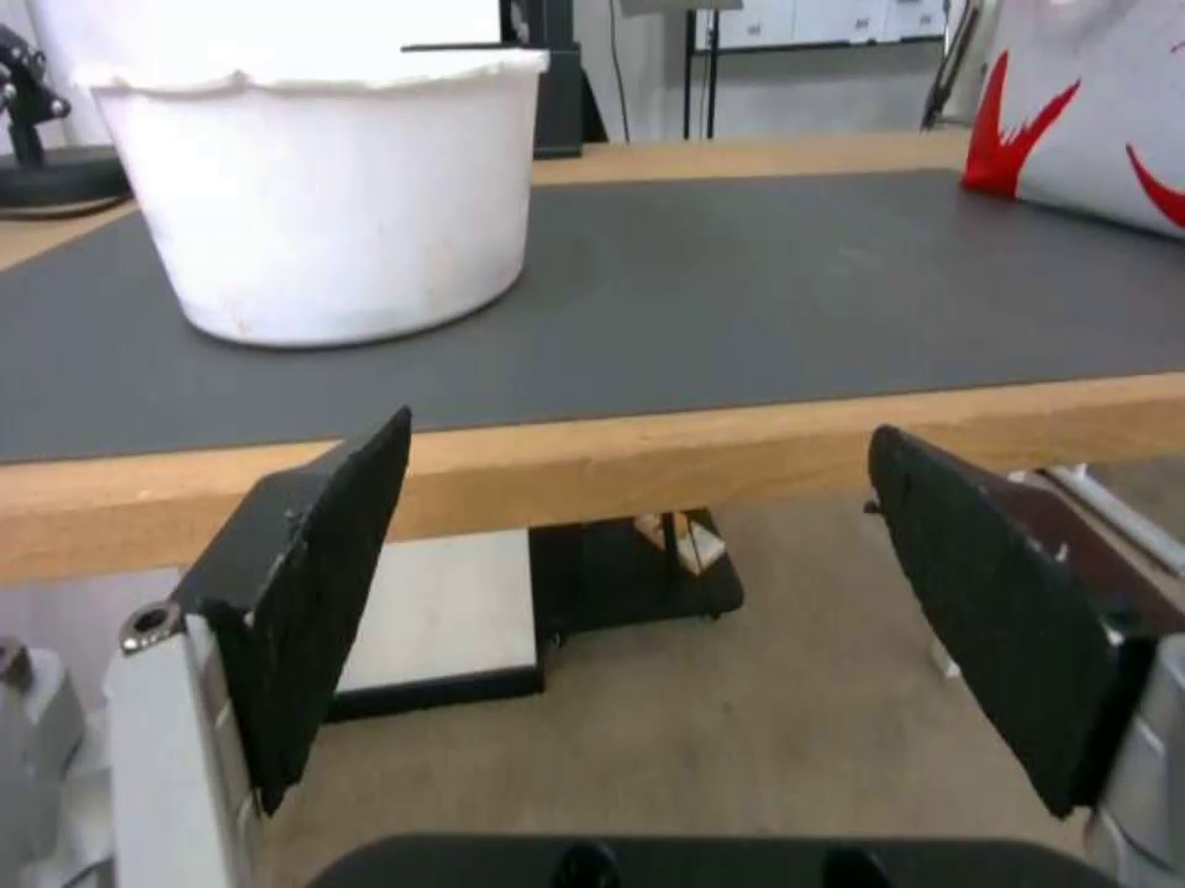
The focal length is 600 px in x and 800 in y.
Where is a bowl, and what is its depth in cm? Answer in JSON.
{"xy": [321, 199], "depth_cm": 25.5}
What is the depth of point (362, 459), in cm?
11.0
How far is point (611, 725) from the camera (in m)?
1.166
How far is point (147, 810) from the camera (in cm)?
6.0
